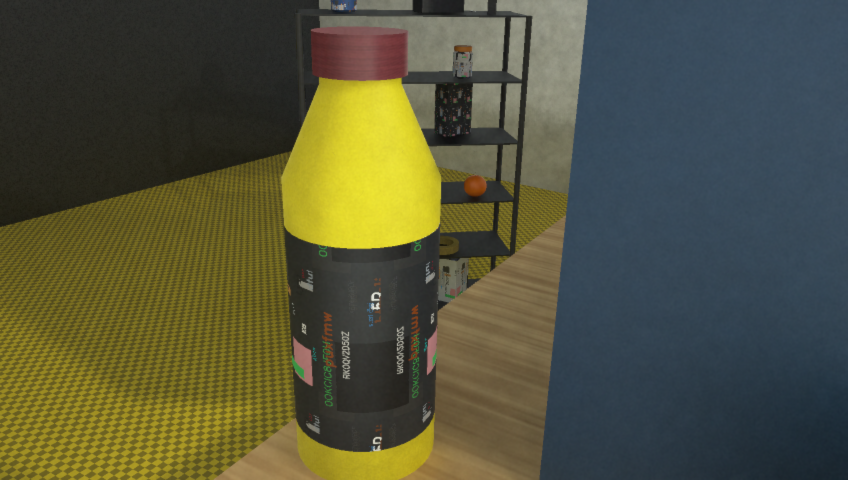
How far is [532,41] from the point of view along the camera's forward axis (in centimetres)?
341.3

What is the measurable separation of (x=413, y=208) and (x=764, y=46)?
104 mm

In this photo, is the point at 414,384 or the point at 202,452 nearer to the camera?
the point at 414,384

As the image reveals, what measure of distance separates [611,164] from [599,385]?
2.84 inches

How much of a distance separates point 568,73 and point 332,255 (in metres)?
3.326

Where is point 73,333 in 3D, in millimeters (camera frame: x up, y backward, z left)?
(-290, -2125, 1087)

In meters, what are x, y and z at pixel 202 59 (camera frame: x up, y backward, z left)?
(0.943, -3.581, 1.157)

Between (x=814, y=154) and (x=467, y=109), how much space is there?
81.89 inches

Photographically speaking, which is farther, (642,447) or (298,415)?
(298,415)

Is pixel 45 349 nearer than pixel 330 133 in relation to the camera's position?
No

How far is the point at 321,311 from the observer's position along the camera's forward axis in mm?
221

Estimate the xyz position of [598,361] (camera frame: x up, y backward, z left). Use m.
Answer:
(-0.038, -0.216, -0.055)

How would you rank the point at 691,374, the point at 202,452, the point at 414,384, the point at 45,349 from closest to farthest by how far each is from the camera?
1. the point at 691,374
2. the point at 414,384
3. the point at 202,452
4. the point at 45,349

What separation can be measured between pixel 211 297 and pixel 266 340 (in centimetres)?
38.1

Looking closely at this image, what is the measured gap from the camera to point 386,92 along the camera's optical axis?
0.684ft

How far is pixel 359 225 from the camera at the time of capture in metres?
0.207

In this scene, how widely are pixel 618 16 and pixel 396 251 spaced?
0.092 m

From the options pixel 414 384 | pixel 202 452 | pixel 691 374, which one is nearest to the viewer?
pixel 691 374

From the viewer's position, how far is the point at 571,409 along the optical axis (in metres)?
0.226

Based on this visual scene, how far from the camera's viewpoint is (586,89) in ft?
0.624

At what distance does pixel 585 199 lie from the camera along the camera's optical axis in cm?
20.0

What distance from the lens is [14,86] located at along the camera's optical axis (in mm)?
2871

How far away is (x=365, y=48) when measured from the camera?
0.654 ft
